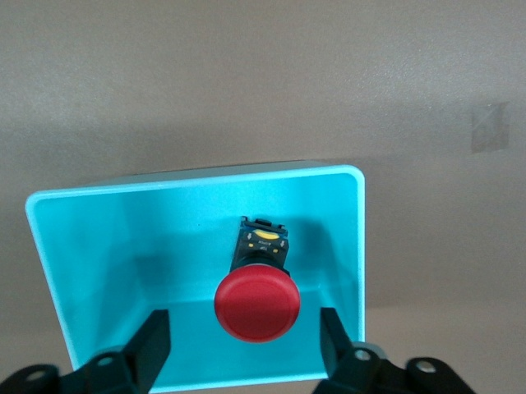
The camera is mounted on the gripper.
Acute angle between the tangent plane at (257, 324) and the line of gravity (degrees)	90
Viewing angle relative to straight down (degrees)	15
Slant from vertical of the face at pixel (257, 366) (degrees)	5
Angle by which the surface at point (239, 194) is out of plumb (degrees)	89
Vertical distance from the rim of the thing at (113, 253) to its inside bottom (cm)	7
